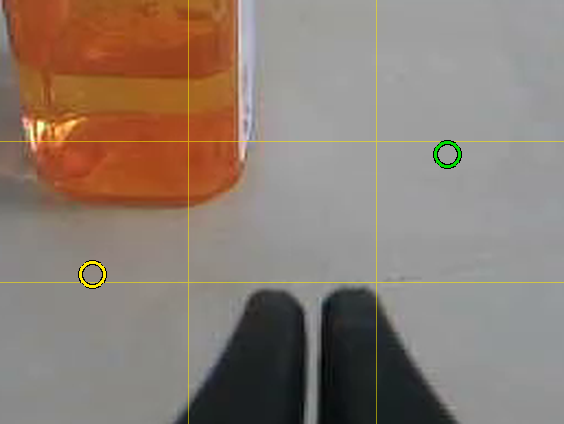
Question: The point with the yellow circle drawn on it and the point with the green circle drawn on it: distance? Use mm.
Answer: approx. 134 mm

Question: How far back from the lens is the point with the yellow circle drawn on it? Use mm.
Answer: approx. 348 mm

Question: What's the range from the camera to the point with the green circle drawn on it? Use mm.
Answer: approx. 392 mm

